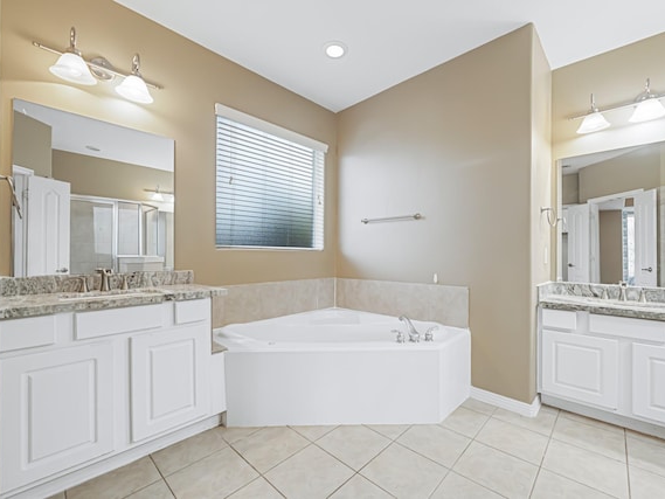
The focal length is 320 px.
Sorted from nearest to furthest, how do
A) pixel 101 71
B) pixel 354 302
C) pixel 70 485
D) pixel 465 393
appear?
pixel 70 485
pixel 101 71
pixel 465 393
pixel 354 302

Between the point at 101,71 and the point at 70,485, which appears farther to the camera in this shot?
the point at 101,71

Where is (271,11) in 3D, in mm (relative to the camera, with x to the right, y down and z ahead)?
(-406, -1610, 2156)

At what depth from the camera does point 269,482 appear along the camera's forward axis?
62.1 inches

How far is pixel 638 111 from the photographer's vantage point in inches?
85.3

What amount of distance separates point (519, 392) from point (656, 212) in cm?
162

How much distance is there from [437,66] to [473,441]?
2.88 meters

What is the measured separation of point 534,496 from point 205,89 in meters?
3.27

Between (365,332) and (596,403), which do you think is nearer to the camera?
(596,403)

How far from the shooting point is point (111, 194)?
206 cm

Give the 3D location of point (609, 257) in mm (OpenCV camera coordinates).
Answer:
(2113, 61, 2350)

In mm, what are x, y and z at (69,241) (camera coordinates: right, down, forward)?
(-1521, -48, 1892)

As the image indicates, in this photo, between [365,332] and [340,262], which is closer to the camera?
[365,332]

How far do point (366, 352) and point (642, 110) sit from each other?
2546mm

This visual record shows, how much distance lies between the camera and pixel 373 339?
2.83 metres

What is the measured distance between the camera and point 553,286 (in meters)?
2.53

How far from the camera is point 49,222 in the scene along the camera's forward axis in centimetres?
183

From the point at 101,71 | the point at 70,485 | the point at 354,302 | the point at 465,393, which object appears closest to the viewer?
the point at 70,485

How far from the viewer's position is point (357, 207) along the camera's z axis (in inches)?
133

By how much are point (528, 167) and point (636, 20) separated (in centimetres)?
116

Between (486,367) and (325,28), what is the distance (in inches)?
110

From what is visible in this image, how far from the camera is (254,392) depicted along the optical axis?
2.07 meters

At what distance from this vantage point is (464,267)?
8.38ft
